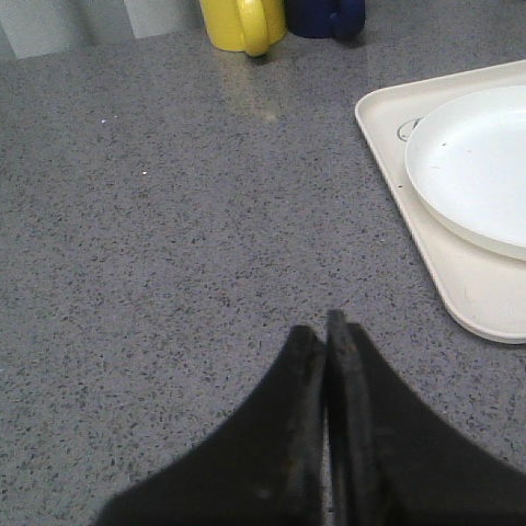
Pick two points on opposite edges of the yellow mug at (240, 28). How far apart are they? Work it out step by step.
True size ≈ 8.4 cm
Endpoints: (206, 28), (285, 28)
Apparent size = 285 - 206 = 79 px
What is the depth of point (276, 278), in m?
0.327
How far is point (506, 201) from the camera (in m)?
0.353
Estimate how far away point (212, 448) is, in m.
0.070
